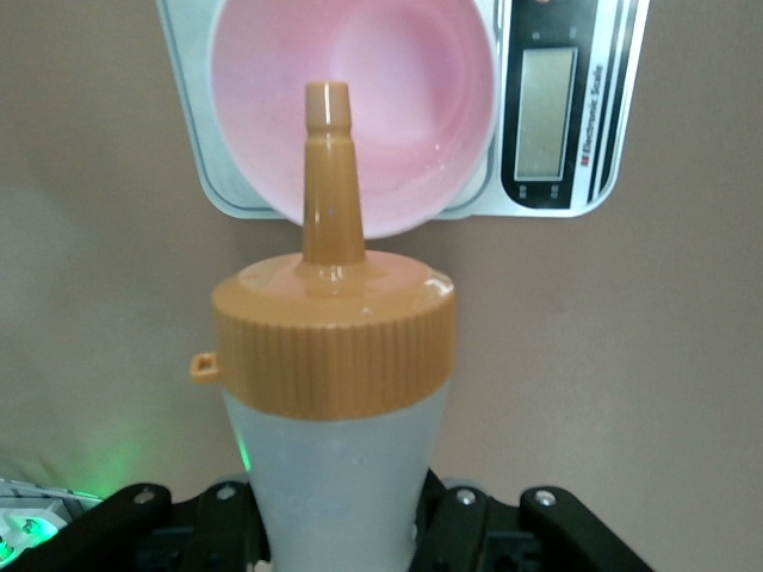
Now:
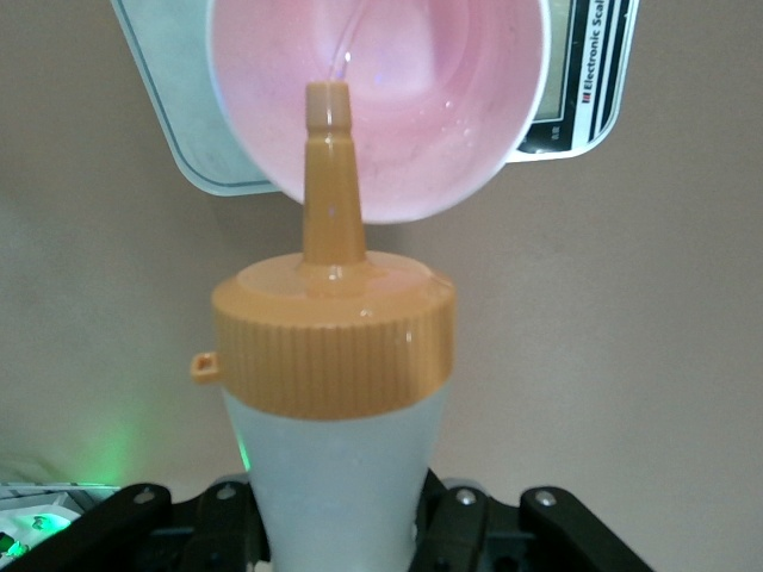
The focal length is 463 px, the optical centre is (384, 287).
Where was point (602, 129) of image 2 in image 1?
[601, 192]
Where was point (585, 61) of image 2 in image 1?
[584, 126]
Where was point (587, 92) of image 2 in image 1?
[585, 155]
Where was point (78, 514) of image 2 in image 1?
[66, 522]
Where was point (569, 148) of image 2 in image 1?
[567, 207]
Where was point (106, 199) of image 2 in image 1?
[142, 215]
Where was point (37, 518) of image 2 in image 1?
[28, 521]
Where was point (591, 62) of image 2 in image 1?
[590, 128]
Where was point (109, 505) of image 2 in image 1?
on the gripper
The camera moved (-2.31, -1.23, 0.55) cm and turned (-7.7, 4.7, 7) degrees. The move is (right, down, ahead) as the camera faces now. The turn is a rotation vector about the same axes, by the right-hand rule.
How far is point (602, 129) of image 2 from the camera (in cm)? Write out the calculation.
Match in image 1: (601, 192)
Lens distortion: small
Corrected for the turn = (601, 192) rotated by (7.7, -4.7, -7) degrees = (547, 105)
Disparity in x = 547 - 602 = -55 px
Pixels from centre = 547 - 384 = 163 px
Depth = (focal length * move right - pixels from centre * move ahead) / disparity = (463 * (-2.31) - 163 * 0.55) / (-55) = (-1069.53 - 89.65) / (-55) = -1159.18 / (-55) = 21.1 cm
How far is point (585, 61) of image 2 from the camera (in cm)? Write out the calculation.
Match in image 1: (584, 126)
Lens distortion: small
Corrected for the turn = (584, 126) rotated by (7.7, -4.7, -7) degrees = (526, 37)
Disparity in x = 526 - 585 = -59 px
Pixels from centre = 526 - 384 = 142 px
Depth = (focal length * move right - pixels from centre * move ahead) / disparity = (463 * (-2.31) - 142 * 0.55) / (-59) = (-1069.53 - 78.1) / (-59) = -1147.63 / (-59) = 19.5 cm
